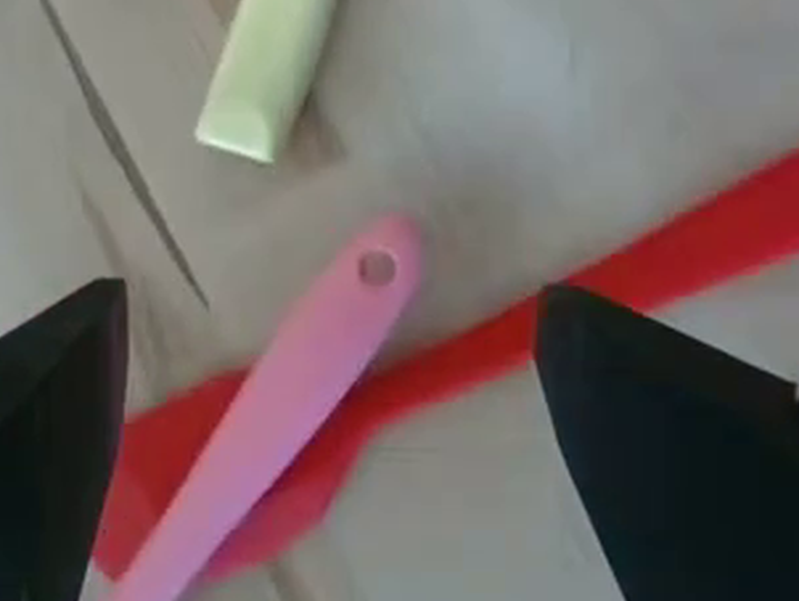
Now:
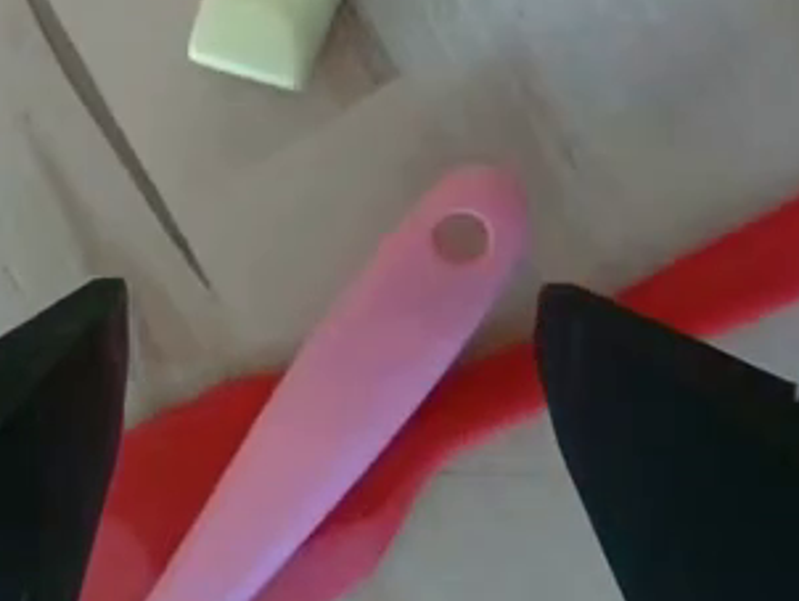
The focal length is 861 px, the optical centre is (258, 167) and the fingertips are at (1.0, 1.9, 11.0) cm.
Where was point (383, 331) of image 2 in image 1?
[321, 338]
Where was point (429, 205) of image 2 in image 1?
[357, 244]
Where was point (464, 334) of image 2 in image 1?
[378, 340]
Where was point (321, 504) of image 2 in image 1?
[272, 471]
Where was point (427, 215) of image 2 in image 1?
[354, 252]
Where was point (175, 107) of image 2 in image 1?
[185, 170]
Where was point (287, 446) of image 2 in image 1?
[250, 425]
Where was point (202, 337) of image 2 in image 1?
[196, 341]
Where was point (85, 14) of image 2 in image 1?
[123, 102]
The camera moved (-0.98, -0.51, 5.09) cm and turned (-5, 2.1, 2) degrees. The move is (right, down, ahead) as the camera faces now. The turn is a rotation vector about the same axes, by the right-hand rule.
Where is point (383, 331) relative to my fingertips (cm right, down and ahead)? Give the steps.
Match in image 1: (321, 338)
Lens distortion: small
Corrected for the turn = (321, 338) rotated by (5, -2.1, -2) degrees = (293, 259)
Parallax in x = 293 - 383 = -90 px
Pixels from centre = 293 - 258 = 35 px
Depth = (focal length · move right - pixels from centre · move ahead) / parallax = (861 · (-0.98) - 35 · 5.09) / (-90) = (-843.78 - 178.15) / (-90) = -1021.93 / (-90) = 11.4 cm
Right of the camera = (x - centre x) · depth / focal length = (383 - 258) · 11.4 / 861 = 1.7 cm
Down from the camera = (y - centre y) · depth / focal length = (331 - 167) · 11.4 / 861 = 2.2 cm
Offset = (right, down, depth) - fingertips = (1.7, 2.2, 11.4) - (1.0, 1.9, 11.0) = (0.7, 0.3, 0.4) cm
Would the fingertips close on that exact spot? yes
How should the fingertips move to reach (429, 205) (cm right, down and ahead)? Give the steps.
Match in image 1: (357, 244)
Lens distortion: small
Corrected for the turn = (357, 244) rotated by (5, -2.1, -2) degrees = (326, 166)
Parallax in x = 326 - 429 = -103 px
Pixels from centre = 326 - 258 = 68 px
Depth = (focal length · move right - pixels from centre · move ahead) / parallax = (861 · (-0.98) - 68 · 5.09) / (-103) = (-843.78 - 346.12) / (-103) = -1189.9 / (-103) = 11.6 cm
Right of the camera = (x - centre x) · depth / focal length = (429 - 258) · 11.6 / 861 = 2.3 cm
Down from the camera = (y - centre y) · depth / focal length = (205 - 167) · 11.6 / 861 = 0.5 cm
Offset = (right, down, depth) - fingertips = (2.3, 0.5, 11.6) - (1.0, 1.9, 11.0) = (1.3, -1.4, 0.6) cm
Would the fingertips close on that exact spot? maybe
